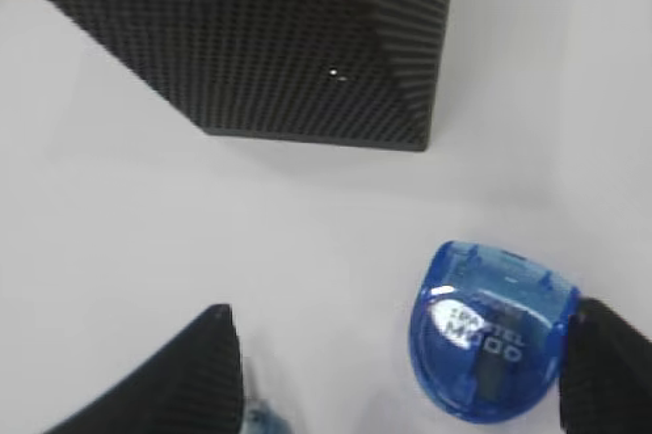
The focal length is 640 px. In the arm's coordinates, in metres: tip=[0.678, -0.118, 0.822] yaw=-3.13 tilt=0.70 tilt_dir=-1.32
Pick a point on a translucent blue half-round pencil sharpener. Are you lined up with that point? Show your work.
Translucent blue half-round pencil sharpener: pixel (489, 332)
Spot straight below the gripper: (421, 326)
Gap right in the image ≈ 0.016 m
Gap up in the image ≈ -0.001 m
Image right, in the arm's axes = (cos(yaw), sin(yaw)) = (cos(-3.13), sin(-3.13)) = (-1.000, -0.012)
Image up, in the arm's axes = (-sin(yaw), cos(yaw)) = (0.012, -1.000)
Move = gap right × image right + gap up × image up = 0.016 × (-1.000, -0.012) + (-0.001) × (0.012, -1.000) = (-0.016, 0.001) m
Goal = tip + move = (0.678, -0.118) + (-0.016, 0.001) = (0.662, -0.117) m
Length of the move = √((-0.016)² + 0.001²) = 0.016 m
Lined up (within 0.02 m)? 0.016 < 0.02, so yes
